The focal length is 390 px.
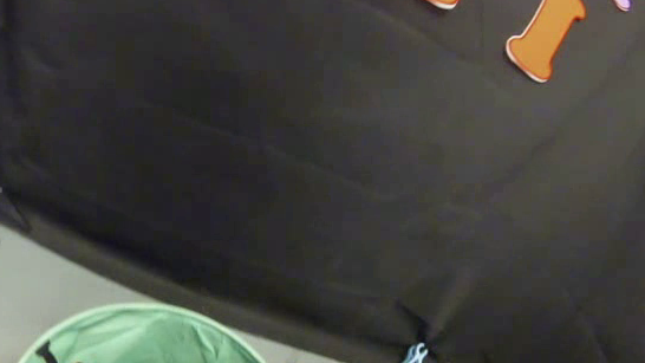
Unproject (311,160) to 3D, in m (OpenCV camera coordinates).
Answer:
(-0.019, -0.042, 0.671)

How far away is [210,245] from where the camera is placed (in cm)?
74.7

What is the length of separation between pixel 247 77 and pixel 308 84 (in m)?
0.099

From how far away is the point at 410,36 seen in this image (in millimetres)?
582

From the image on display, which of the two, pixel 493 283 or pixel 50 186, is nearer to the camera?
pixel 50 186

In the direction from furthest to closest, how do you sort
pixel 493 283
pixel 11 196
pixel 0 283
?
pixel 493 283 → pixel 11 196 → pixel 0 283

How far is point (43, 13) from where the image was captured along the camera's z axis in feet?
1.560

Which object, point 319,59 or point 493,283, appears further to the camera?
point 493,283

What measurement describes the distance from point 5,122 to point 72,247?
0.340 metres

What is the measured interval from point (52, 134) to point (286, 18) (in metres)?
0.491

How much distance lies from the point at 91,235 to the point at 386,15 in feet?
2.514

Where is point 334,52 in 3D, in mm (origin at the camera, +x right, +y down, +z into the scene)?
(33, -231, 578)

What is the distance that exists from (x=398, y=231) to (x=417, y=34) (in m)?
0.443

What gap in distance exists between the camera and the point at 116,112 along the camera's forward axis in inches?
22.62

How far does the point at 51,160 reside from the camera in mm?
597

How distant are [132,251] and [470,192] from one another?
75.1 cm

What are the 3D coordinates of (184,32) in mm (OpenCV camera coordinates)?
(-197, -275, 532)

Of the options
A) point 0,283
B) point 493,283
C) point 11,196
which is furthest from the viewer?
point 493,283

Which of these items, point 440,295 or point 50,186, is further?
point 440,295

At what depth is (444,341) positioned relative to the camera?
93.9 cm

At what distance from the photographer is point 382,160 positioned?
0.697 metres

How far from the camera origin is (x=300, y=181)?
27.20 inches

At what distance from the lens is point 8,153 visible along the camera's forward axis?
572 mm
